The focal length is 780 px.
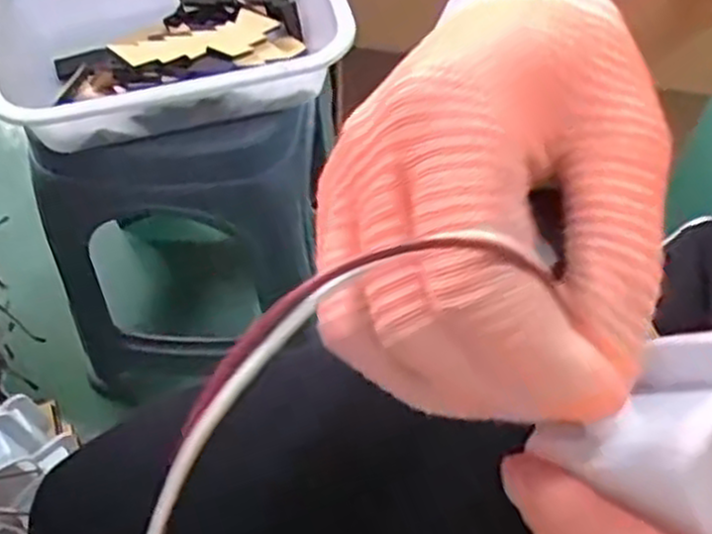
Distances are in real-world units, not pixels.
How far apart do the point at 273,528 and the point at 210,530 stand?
0.115 ft

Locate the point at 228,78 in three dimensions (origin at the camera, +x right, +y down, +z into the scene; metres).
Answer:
(-0.105, -0.156, 0.629)

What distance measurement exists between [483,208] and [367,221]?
3.2 centimetres

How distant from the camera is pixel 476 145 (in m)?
0.157

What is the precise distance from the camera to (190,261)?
112.6 centimetres

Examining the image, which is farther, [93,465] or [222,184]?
[222,184]

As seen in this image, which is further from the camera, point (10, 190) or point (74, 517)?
point (10, 190)

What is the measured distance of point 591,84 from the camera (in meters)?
0.181

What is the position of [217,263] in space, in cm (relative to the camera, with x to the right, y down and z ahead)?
(-20.5, -0.6, 113.7)

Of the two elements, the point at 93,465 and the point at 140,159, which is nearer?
the point at 93,465

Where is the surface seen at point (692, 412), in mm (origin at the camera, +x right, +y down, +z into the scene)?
(70, 30, 171)

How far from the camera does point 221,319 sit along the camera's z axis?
112.7 cm

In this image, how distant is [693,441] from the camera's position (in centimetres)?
16.4

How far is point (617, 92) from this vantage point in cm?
18.2

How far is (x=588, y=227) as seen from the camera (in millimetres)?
175

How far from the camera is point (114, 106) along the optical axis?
616 millimetres

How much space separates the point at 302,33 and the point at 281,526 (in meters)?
0.515

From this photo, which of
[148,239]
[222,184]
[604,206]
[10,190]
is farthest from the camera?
[10,190]

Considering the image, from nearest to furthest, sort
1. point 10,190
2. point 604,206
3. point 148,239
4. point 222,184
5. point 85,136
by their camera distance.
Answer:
point 604,206, point 85,136, point 222,184, point 148,239, point 10,190

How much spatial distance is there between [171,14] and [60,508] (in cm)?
55.7

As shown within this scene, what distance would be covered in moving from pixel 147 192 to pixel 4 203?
2.050 ft

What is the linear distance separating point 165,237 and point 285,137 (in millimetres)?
438

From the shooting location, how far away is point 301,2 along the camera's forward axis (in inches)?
30.59
